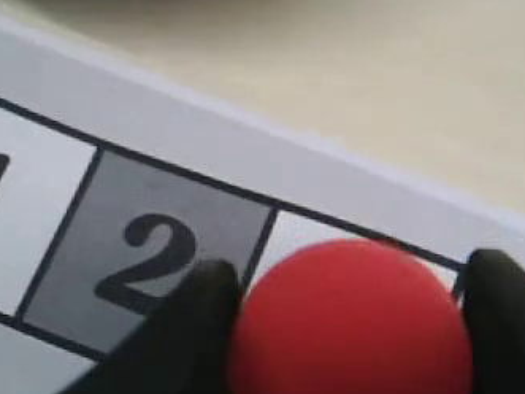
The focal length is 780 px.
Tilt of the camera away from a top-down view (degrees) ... 13
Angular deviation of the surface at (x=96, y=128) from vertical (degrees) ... 89
